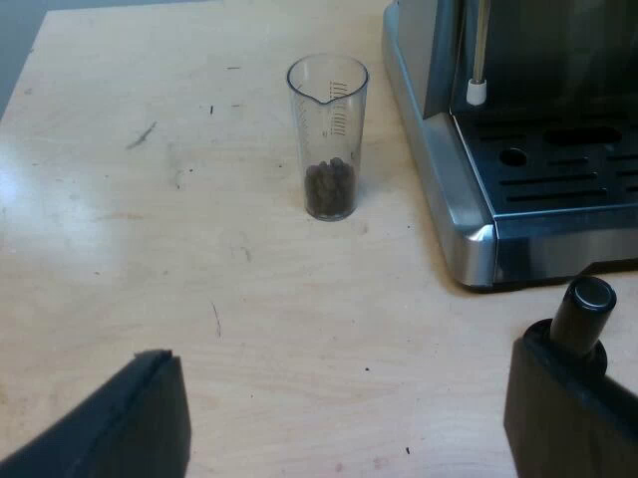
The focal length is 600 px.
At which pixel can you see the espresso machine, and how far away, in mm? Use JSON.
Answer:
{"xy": [450, 189], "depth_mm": 398}

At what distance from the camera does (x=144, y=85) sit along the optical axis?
569 mm

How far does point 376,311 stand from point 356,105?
0.133 m

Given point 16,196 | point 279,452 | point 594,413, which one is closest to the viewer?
point 594,413

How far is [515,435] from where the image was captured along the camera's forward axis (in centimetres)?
11.4

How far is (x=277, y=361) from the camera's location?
0.373 metres

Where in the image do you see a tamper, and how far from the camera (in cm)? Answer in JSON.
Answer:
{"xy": [583, 311], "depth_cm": 31.6}

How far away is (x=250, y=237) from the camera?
1.448 feet

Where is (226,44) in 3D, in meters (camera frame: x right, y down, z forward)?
(-0.102, -0.213, 0.616)

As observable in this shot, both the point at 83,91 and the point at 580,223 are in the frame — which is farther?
the point at 83,91

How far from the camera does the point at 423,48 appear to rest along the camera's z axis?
0.438 metres

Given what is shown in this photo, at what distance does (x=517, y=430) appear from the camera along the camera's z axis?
0.114 metres

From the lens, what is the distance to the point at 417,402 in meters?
0.355

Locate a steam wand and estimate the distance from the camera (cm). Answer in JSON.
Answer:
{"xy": [478, 93], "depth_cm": 40.5}

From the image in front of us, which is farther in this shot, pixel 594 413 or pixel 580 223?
pixel 580 223

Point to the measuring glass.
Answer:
(328, 119)

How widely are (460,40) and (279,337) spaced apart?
23.1 centimetres

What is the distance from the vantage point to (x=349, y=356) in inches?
14.78

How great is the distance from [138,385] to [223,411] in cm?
26.5

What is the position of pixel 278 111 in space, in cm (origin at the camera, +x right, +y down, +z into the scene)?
(-4.3, -12.8, 54.1)

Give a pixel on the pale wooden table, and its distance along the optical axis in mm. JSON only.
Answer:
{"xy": [100, 250], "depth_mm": 435}

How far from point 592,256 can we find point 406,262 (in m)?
0.119
